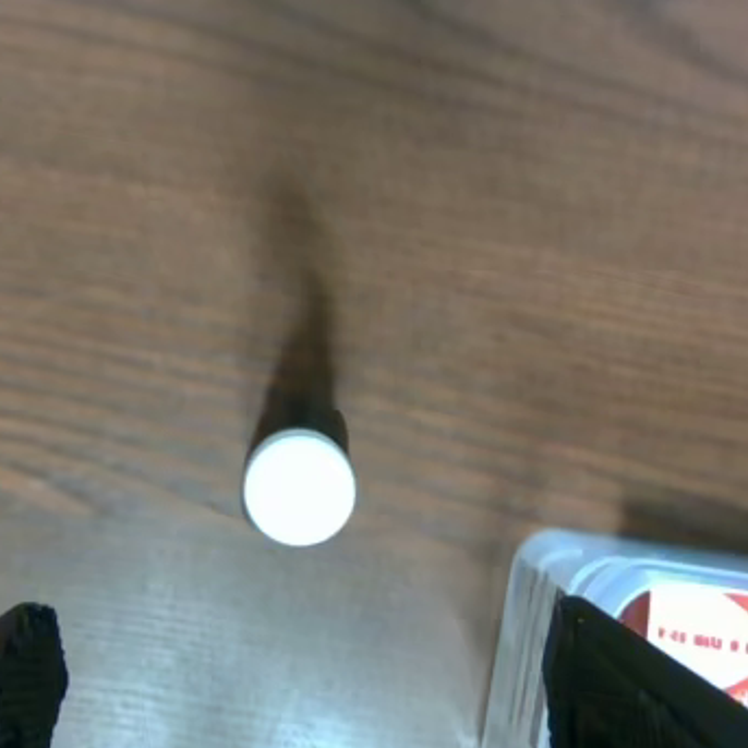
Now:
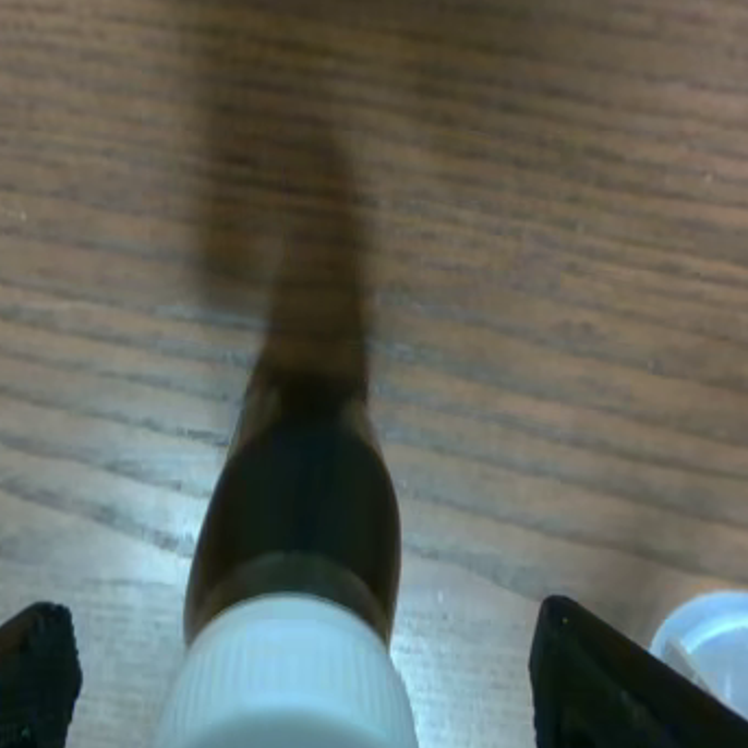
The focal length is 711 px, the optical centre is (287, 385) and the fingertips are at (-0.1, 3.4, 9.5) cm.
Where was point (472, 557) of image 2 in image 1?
[401, 514]
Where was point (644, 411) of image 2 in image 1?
[495, 420]
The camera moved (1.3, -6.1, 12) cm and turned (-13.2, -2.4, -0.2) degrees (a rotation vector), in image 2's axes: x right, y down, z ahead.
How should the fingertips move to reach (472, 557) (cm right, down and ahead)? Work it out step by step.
Match in image 1: (401, 514)
Lens distortion: small
With the camera's turn undone = (401, 514) rotated by (13.2, 2.4, 0.2) degrees = (430, 350)
Parallax in y = 350 - 557 = -207 px
Pixels from centre = 350 - 385 = -35 px
Depth = (focal length * move down - pixels from centre * move ahead) / parallax = (711 * (-6.1) - (-35) * 12) / (-207) = (-4337.1 - (-420)) / (-207) = -3917.1 / (-207) = 18.9 cm
Right of the camera = (x - centre x) * depth / focal length = (472 - 287) * 18.9 / 711 = 4.9 cm
Down from the camera = (y - centre y) * depth / focal length = (557 - 385) * 18.9 / 711 = 4.6 cm
From the fingertips = (right, down, depth) - fingertips = (4.9, 4.6, 18.9) - (-0.1, 3.4, 9.5) = (5.0, 1.2, 9.4) cm
Would the fingertips close on that exact spot? no
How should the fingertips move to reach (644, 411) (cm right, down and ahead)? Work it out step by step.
Match in image 1: (495, 420)
Lens distortion: small
With the camera's turn undone = (495, 420) rotated by (13.2, 2.4, 0.2) degrees = (532, 255)
Parallax in y = 255 - 411 = -156 px
Pixels from centre = 255 - 385 = -130 px
Depth = (focal length * move down - pixels from centre * move ahead) / parallax = (711 * (-6.1) - (-130) * 12) / (-156) = (-4337.1 - (-1560)) / (-156) = -2777.1 / (-156) = 17.8 cm
Right of the camera = (x - centre x) * depth / focal length = (644 - 287) * 17.8 / 711 = 8.9 cm
Down from the camera = (y - centre y) * depth / focal length = (411 - 385) * 17.8 / 711 = 0.7 cm
From the fingertips = (right, down, depth) - fingertips = (8.9, 0.7, 17.8) - (-0.1, 3.4, 9.5) = (9.0, -2.7, 8.3) cm
Would the fingertips close on that exact spot? no
